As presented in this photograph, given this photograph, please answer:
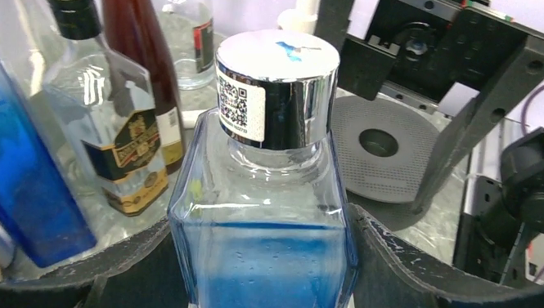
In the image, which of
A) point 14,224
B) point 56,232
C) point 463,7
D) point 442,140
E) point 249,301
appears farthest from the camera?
point 56,232

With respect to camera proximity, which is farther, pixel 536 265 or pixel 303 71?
pixel 536 265

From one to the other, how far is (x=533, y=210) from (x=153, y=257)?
39.8 centimetres

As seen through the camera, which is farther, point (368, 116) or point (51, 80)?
point (368, 116)

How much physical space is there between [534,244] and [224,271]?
0.497m

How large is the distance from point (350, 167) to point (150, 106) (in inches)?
9.22

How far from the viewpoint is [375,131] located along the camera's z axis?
0.480m

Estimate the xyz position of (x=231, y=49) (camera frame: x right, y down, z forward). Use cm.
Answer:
(-1.1, -2.9, 9.9)

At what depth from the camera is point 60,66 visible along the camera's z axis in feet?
0.923

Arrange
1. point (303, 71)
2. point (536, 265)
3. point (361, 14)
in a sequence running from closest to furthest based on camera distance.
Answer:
point (303, 71) → point (536, 265) → point (361, 14)

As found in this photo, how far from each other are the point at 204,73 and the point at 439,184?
1.509ft

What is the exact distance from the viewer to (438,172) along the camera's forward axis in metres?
0.229

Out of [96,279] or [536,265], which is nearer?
[96,279]

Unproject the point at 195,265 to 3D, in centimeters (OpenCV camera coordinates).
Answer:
(-2.5, 3.7, 11.5)

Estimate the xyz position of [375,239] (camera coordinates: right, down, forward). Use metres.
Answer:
(0.030, 0.025, 0.100)

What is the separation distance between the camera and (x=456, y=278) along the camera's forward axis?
7.1 cm

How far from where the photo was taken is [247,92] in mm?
91

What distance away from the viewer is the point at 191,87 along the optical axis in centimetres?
60.8

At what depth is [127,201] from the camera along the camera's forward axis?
36.3 centimetres

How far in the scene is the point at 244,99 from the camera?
0.093 meters

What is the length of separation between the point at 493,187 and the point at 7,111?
0.572 m

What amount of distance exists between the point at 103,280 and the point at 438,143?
9.44 inches

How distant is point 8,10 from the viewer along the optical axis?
0.309 m
